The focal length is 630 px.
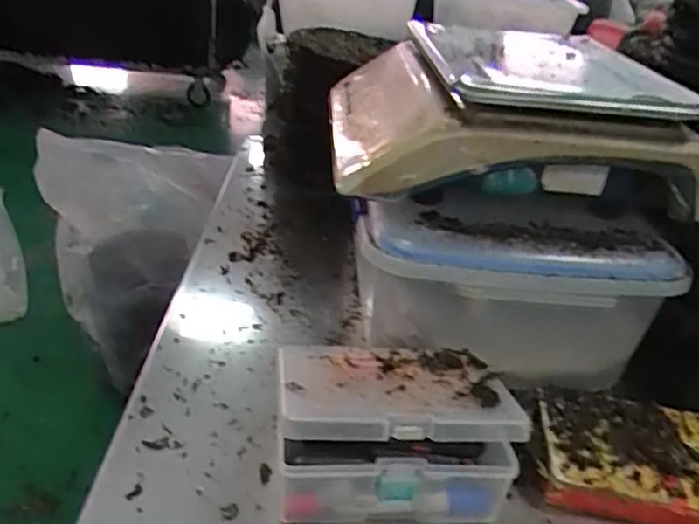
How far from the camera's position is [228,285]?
30.83 inches

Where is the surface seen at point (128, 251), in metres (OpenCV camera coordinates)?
(-0.486, -0.022, 1.384)

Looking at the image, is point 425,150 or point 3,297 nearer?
point 425,150

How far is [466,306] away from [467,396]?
0.109 metres

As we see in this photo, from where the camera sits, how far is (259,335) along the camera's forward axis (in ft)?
2.284

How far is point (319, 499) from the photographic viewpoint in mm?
478

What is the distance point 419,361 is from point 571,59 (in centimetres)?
35.2

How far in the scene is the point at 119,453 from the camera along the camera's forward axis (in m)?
0.529

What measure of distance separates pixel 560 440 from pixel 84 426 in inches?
48.30

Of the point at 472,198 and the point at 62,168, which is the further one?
the point at 62,168

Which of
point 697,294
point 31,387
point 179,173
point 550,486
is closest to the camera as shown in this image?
point 550,486

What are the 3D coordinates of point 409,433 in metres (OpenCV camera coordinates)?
(0.042, 0.120, 0.445)

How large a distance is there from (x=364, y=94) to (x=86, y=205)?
3.085 feet

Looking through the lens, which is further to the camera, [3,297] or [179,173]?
[3,297]

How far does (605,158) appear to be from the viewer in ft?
1.749

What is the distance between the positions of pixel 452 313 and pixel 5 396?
4.452ft

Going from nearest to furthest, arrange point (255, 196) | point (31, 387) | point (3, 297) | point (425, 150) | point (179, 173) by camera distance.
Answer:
point (425, 150)
point (255, 196)
point (179, 173)
point (31, 387)
point (3, 297)

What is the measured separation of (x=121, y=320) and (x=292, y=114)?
600 mm

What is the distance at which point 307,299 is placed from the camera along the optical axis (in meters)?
0.786

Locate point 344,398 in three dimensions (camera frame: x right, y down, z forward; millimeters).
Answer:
(-4, 102, 470)

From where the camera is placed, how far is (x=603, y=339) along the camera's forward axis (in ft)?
2.118

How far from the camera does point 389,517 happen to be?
488 mm

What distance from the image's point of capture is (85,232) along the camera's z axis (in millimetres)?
1512
